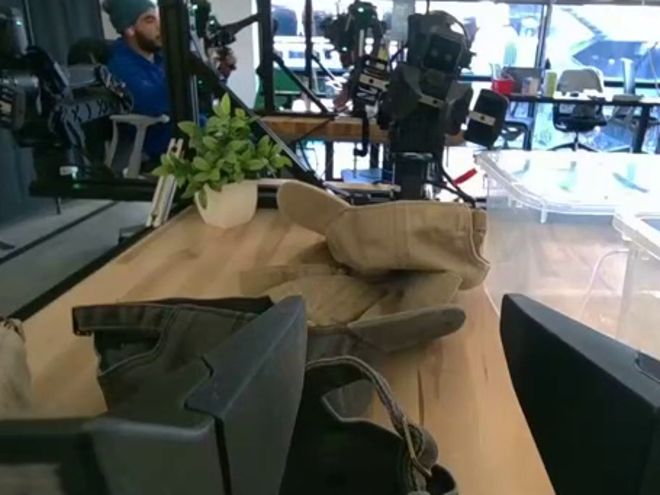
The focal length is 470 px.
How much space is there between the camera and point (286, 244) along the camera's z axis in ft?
2.122

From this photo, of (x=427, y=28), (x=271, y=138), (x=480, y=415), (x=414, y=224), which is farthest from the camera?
(x=271, y=138)

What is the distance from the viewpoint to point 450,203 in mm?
437

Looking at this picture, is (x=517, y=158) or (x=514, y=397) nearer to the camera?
(x=514, y=397)

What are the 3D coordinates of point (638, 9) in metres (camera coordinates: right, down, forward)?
(2.315, -1.786, 3.299)

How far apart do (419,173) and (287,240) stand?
9.04 inches

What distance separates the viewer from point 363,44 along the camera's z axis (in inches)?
22.88

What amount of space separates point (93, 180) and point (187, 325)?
659mm

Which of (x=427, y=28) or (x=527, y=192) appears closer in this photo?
(x=527, y=192)

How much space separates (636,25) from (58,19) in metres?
3.968

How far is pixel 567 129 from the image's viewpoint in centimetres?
372.8

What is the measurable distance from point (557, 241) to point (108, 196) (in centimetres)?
75.4

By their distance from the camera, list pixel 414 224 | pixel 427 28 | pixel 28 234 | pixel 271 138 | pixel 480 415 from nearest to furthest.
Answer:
pixel 480 415, pixel 414 224, pixel 427 28, pixel 271 138, pixel 28 234

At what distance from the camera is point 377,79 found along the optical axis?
560 mm

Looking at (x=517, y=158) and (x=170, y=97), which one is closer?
(x=517, y=158)

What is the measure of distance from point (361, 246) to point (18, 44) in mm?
576

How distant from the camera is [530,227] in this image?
1.208 feet

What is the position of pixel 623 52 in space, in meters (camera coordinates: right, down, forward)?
(2.268, -1.507, 3.428)

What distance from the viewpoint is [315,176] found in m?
0.774

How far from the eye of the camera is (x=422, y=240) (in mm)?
439

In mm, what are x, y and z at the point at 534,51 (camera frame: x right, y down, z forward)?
(1615, -1547, 3565)

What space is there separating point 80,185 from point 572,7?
3844 mm

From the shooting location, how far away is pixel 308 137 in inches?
72.35
